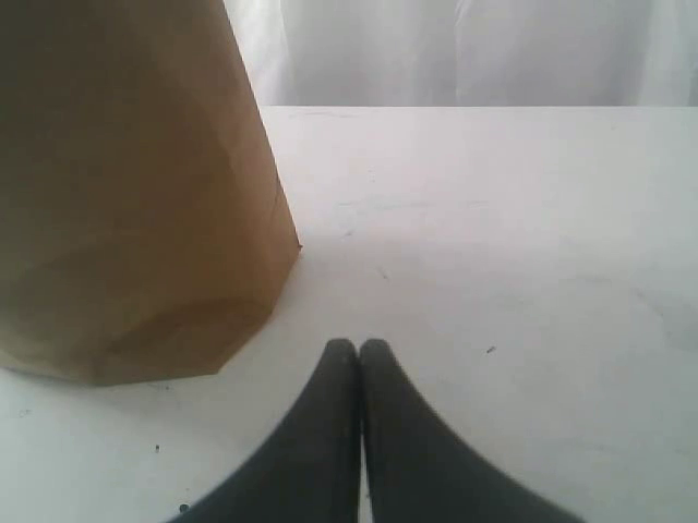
The scene depth at the point at (650, 29) is 64.3 cm.
For the point at (504, 118) versus the point at (17, 473), the deeper object is the point at (504, 118).
The camera's distance to the point at (534, 392) is greater than its distance to the point at (113, 203) by 6.1 cm.
Relative to the camera, the point at (469, 175) sits at a depth of 54.4 cm.
From the lens, the point at (529, 40) is about 69.0 cm away.
